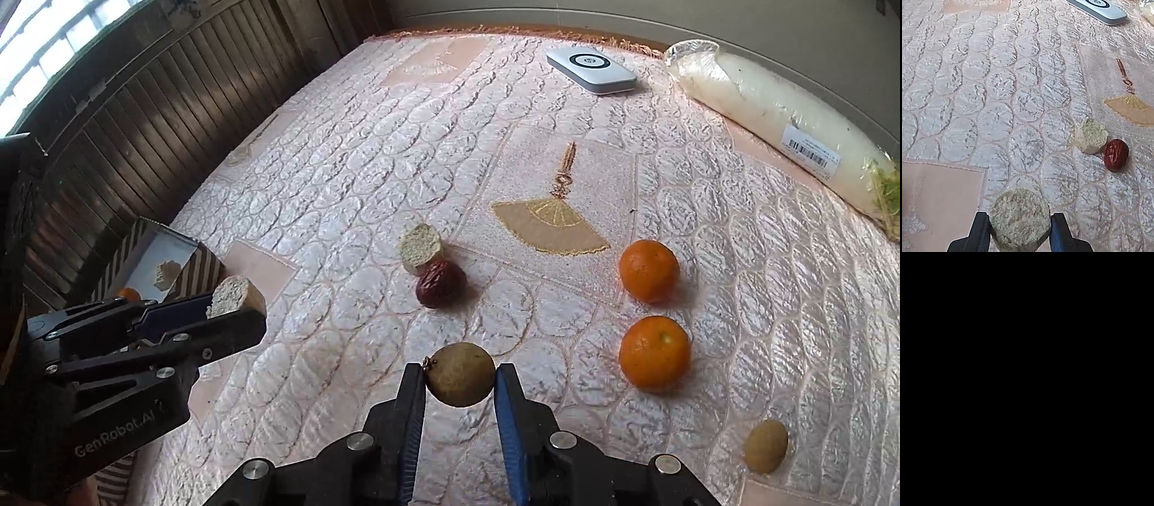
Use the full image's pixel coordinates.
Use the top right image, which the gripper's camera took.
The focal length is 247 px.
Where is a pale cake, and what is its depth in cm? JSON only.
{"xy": [1020, 227], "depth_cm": 11.3}
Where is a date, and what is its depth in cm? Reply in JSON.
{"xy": [1115, 155], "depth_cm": 18.9}
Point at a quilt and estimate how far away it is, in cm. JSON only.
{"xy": [949, 93], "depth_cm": 22.6}
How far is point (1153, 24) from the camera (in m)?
0.332
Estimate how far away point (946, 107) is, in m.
0.219
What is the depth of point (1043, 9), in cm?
32.0
